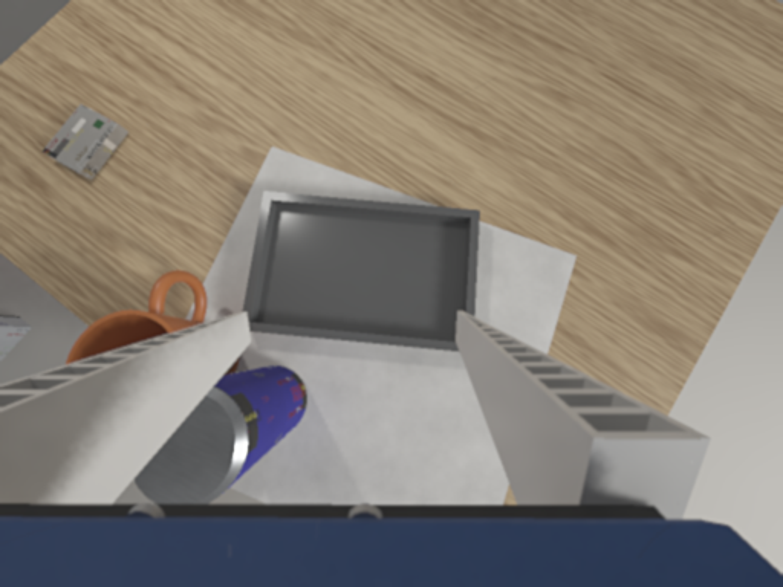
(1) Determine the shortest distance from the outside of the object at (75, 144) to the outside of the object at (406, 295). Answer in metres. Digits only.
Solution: 0.188
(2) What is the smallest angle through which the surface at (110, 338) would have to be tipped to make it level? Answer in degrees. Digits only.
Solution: 86
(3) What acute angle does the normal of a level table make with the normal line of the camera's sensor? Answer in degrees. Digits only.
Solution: 9
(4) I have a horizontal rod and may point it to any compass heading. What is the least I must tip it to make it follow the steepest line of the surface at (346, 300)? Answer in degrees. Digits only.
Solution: 0
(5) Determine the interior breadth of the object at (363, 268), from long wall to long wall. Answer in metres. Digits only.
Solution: 0.123
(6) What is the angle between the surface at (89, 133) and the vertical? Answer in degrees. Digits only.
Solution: 90
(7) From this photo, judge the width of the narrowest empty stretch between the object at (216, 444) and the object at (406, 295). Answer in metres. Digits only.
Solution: 0.030
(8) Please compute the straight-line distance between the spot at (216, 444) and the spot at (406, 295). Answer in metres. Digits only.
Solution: 0.186
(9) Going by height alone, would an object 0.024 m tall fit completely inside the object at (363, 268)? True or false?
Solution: false
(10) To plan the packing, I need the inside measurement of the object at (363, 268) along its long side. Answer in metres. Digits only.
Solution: 0.200
